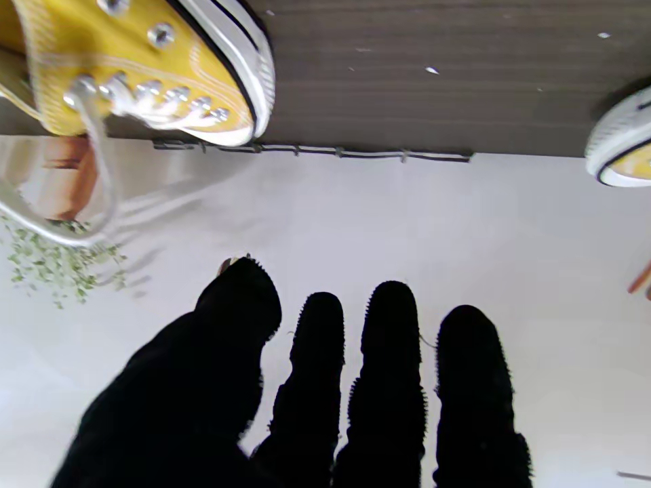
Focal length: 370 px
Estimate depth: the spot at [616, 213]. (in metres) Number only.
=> 0.414
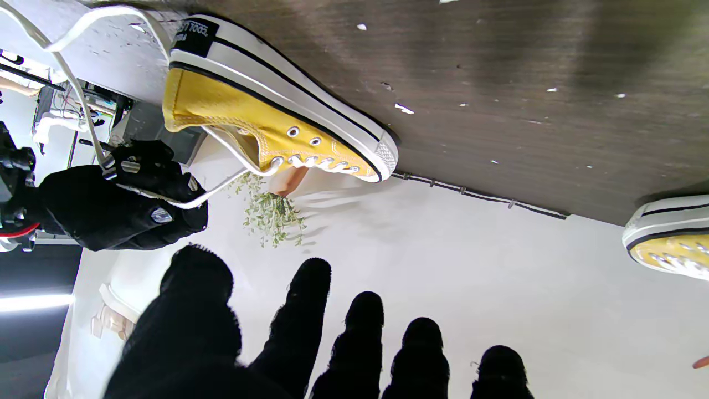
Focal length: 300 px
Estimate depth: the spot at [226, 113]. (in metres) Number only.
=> 0.177
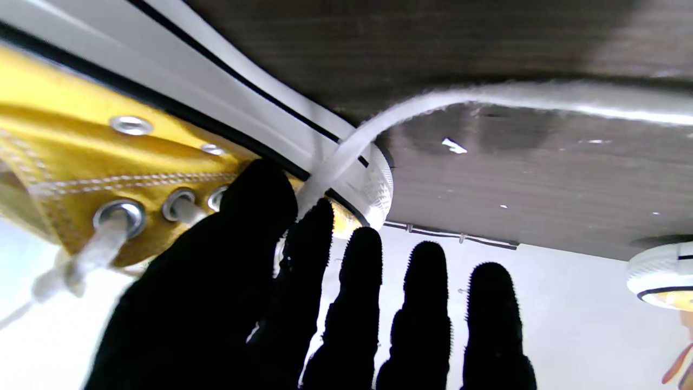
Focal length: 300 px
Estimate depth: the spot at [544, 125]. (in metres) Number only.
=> 0.089
